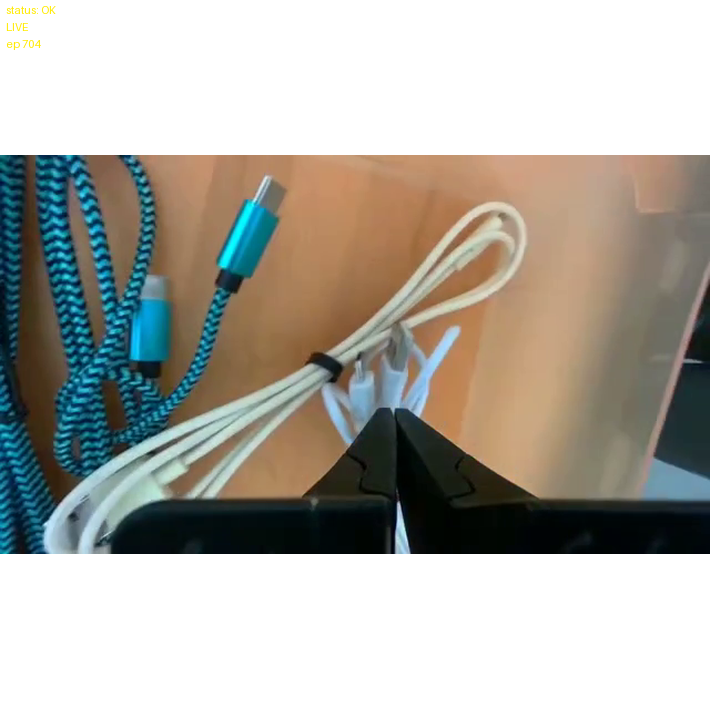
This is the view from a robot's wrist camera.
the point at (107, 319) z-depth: 94 millimeters.
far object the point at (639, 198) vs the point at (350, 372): The point at (639, 198).
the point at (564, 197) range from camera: 151 millimeters.
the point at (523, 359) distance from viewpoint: 161 millimeters.
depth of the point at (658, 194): 169 millimeters.
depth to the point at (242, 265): 99 millimeters.
